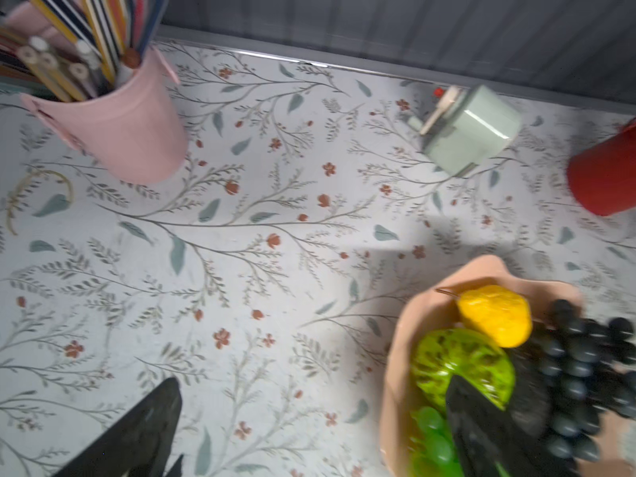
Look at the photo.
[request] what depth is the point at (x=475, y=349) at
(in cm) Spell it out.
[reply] twenty-three centimetres
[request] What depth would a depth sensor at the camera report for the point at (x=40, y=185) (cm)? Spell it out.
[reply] twenty-six centimetres
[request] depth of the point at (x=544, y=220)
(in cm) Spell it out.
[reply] thirty-seven centimetres
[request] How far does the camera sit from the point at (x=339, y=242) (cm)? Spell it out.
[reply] thirty-one centimetres
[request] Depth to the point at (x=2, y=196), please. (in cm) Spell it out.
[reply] twenty-five centimetres
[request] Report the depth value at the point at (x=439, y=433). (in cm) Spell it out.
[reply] twenty-one centimetres
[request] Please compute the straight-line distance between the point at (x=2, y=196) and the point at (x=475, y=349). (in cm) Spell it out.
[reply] forty-six centimetres
